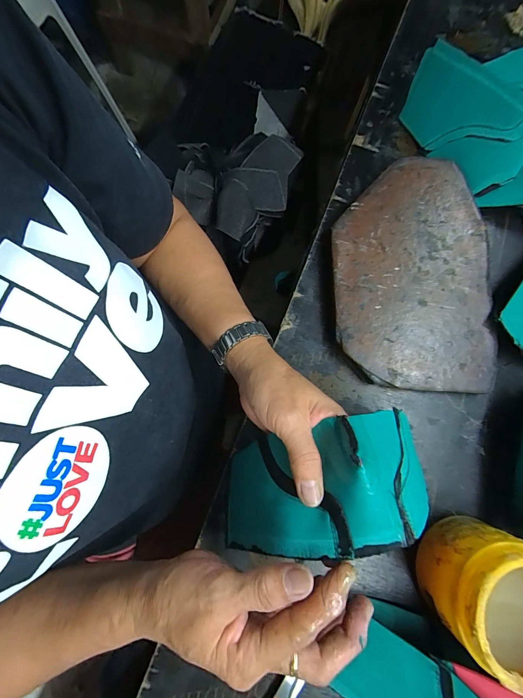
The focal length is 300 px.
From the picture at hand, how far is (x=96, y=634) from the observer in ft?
0.684

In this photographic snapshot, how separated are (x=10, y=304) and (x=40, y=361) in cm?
3.3

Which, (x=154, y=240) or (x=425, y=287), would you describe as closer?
(x=154, y=240)

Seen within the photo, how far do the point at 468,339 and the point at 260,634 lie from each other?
313 mm

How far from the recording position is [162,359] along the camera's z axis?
0.249 m

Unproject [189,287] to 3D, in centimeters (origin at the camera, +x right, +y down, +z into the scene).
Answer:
(-6.9, -6.0, 29.5)

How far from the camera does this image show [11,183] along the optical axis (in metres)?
0.145

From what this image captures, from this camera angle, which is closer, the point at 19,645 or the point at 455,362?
the point at 19,645

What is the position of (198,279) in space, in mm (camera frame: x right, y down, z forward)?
(-61, -69, 297)

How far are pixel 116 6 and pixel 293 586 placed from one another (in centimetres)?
197.8

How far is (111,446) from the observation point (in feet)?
0.717

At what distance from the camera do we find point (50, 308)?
16.6cm

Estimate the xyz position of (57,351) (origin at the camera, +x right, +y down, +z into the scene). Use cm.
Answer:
(-11.5, 0.1, 17.2)

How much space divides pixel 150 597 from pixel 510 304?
40.2 cm

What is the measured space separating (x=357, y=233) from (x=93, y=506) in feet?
1.138

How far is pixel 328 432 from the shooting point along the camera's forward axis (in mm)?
217

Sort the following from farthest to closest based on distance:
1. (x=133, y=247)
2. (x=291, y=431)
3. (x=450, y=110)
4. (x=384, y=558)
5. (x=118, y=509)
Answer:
(x=450, y=110) > (x=384, y=558) > (x=133, y=247) > (x=118, y=509) > (x=291, y=431)

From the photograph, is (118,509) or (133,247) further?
(133,247)

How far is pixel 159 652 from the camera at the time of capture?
0.283 metres

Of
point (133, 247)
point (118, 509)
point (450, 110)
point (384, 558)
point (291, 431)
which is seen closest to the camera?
point (291, 431)

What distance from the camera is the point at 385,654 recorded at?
26.0 centimetres

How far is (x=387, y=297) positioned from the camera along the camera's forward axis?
1.063 feet

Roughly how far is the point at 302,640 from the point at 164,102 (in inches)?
68.81
